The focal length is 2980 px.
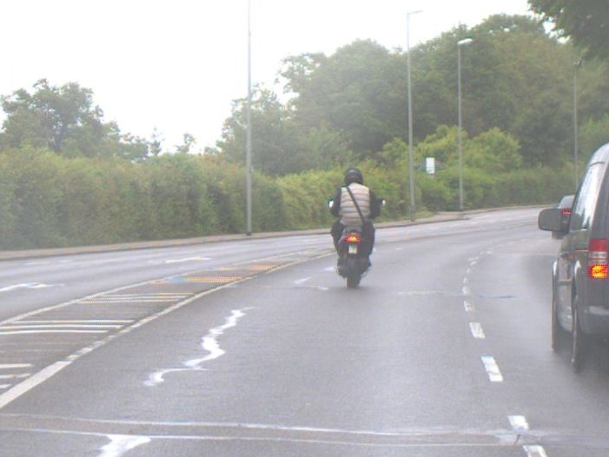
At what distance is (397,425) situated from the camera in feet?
60.5

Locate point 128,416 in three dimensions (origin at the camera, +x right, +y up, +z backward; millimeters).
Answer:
(-1094, -1158, -18433)

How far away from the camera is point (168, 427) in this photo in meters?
18.2

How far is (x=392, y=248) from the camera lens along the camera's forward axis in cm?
4116

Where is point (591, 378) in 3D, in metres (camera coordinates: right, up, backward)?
(2.16, -1.12, -22.61)

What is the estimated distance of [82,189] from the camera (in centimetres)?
7953

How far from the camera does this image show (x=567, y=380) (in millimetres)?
22538

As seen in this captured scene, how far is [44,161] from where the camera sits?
256 feet

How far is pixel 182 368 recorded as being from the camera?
22714mm

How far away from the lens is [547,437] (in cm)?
1800

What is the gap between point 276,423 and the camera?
18085 millimetres

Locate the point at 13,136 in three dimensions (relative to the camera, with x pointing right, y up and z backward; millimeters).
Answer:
(-6723, 2109, -68509)
